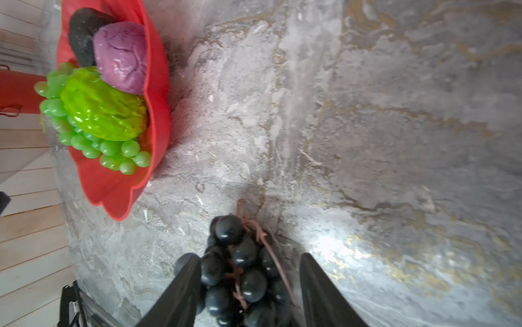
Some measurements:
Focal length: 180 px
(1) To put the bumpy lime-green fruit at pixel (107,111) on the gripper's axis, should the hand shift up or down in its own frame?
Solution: Shift up.
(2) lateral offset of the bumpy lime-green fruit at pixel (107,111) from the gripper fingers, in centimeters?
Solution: Maybe 14.8 cm left.
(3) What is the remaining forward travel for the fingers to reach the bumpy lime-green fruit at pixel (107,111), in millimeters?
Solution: Roughly 124 mm.
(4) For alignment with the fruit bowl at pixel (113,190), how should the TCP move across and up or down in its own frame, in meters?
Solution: It's 0.184 m left and 0.052 m down.
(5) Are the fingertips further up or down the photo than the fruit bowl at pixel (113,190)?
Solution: In the photo, the fingertips appear further down.
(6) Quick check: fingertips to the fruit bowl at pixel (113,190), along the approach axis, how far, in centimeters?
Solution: Estimated 13.6 cm.
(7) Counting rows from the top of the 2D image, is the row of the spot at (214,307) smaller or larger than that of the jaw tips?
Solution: The row number is larger for the spot at (214,307).
